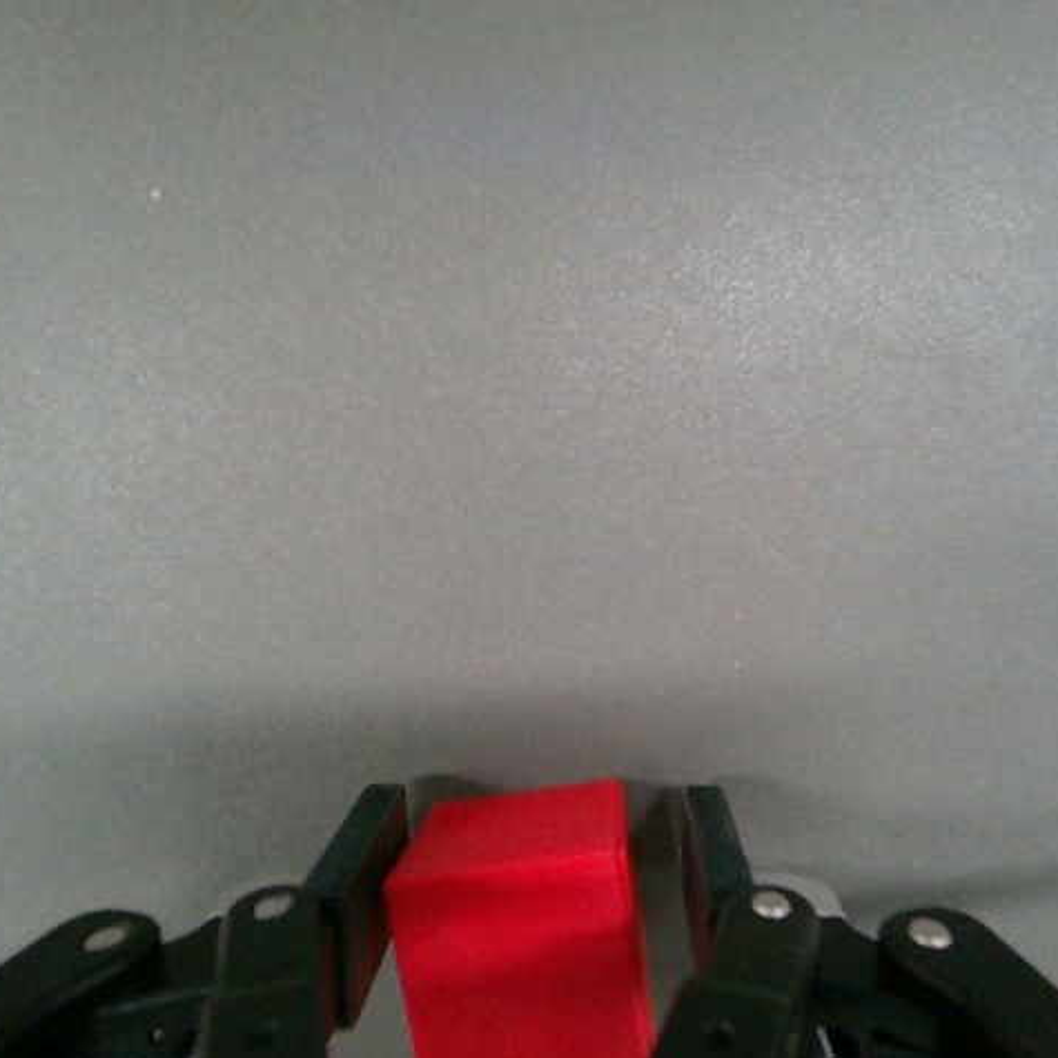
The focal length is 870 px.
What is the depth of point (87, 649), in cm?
16.1
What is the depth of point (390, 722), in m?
0.16
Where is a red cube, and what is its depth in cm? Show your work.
Position in the image: (524, 938)
Opposite edges: (394, 953), (639, 922)
Span in pixels = sqrt((639 - 394)^2 + (953 - 922)^2) = 247 px
Real span ≈ 3.5 cm
Distance from the camera = focal length * real span / span in pixels = 870 * 3.5 / 247 = 12.3 cm
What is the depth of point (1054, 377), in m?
0.16
